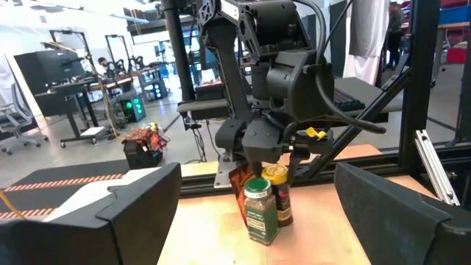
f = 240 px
Vertically, in the gripper's view, how far is the green-lidded jar located at (260, 202) from the jaws' center line? A rough figure will do.
down 17 centimetres
What's the fingertip-to-target distance if the target is the yellow lid located at (275, 171)? A rough figure will do.
31 centimetres
how far forward along the approach axis is the green-lidded jar located at (260, 202) relative to the finger tips
A rough figure will do.
22 centimetres
Is the green-lidded jar located at (260, 202) right of the gripper or left of it?
right
